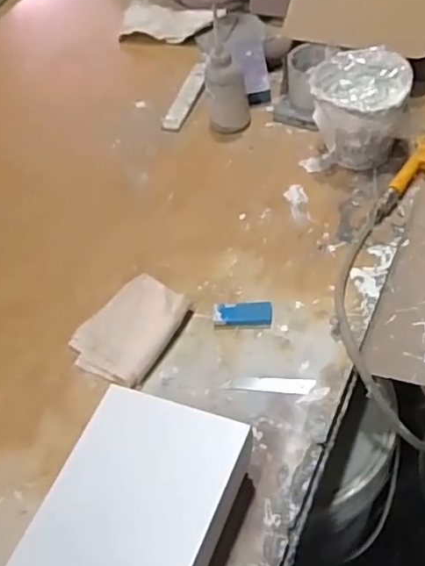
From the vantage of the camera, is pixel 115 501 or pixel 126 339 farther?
pixel 126 339

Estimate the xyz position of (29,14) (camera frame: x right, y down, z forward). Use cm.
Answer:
(-35.7, -52.4, 129.3)

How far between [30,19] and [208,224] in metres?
0.73

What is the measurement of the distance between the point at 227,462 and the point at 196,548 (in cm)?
7.5

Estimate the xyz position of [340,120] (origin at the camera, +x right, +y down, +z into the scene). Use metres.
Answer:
(0.170, -0.210, 0.786)

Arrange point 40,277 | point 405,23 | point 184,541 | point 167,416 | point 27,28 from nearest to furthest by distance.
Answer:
1. point 184,541
2. point 167,416
3. point 40,277
4. point 405,23
5. point 27,28

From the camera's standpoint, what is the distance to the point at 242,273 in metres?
0.75

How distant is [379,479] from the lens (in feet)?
2.44

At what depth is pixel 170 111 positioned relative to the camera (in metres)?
0.99

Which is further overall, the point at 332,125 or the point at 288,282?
the point at 332,125

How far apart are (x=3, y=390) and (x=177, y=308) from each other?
0.22 meters

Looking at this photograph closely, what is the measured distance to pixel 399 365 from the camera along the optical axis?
62.6cm

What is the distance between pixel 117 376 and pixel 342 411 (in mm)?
257

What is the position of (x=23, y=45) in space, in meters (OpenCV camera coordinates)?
(-0.363, -0.455, 1.262)

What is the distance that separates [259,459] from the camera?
0.58 metres

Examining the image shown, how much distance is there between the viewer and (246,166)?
891mm

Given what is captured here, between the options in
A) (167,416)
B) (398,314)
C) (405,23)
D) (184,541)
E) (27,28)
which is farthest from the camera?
(27,28)

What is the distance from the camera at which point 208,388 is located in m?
0.64

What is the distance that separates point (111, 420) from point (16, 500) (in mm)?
164

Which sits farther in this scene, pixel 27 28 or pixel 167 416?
pixel 27 28

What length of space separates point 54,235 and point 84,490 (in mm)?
427

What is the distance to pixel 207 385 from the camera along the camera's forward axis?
25.40 inches

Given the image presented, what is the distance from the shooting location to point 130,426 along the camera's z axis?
0.51 metres
